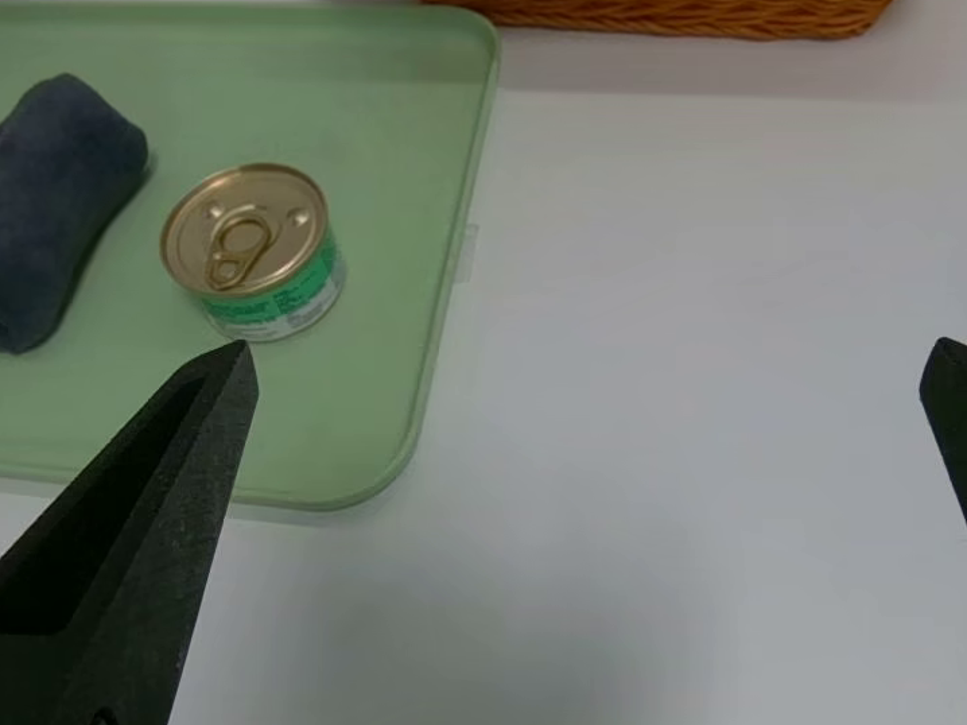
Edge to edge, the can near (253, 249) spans 6.2 cm.
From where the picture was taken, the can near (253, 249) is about 32.8 cm away.
